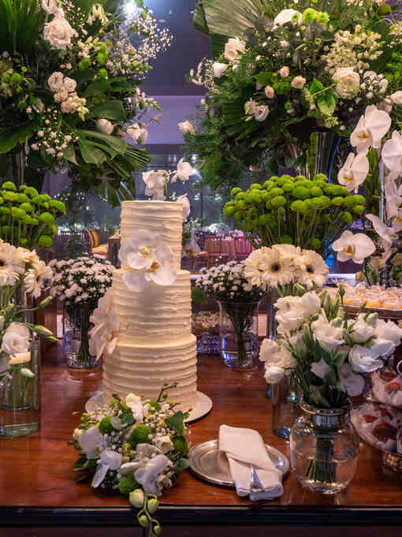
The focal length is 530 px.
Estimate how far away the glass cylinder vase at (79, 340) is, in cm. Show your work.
Endpoints: (78, 303), (80, 368)
Actual span ≈ 22.3 cm
Apparent span = sqrt((80 - 78)^2 + (368 - 303)^2) = 65 px
Distance = focal length * actual span / apparent span = 530 * 22.3 / 65 = 181.8 cm
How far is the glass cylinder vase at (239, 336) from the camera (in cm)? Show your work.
Endpoints: (239, 302), (237, 367)
Actual span ≈ 22.4 cm
Apparent span = sqrt((239 - 237)^2 + (367 - 302)^2) = 65 px
Distance = focal length * actual span / apparent span = 530 * 22.4 / 65 = 182.6 cm
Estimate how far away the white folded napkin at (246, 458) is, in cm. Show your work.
Endpoints: (237, 427), (266, 500)
Actual span ≈ 15.3 cm
Apparent span = sqrt((266 - 237)^2 + (500 - 427)^2) = 79 px
Distance = focal length * actual span / apparent span = 530 * 15.3 / 79 = 102.6 cm
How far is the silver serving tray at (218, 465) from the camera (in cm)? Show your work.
Endpoints: (188, 459), (289, 470)
Actual span ≈ 20.8 cm
Apparent span = sqrt((289 - 188)^2 + (470 - 459)^2) = 102 px
Distance = focal length * actual span / apparent span = 530 * 20.8 / 102 = 108.1 cm
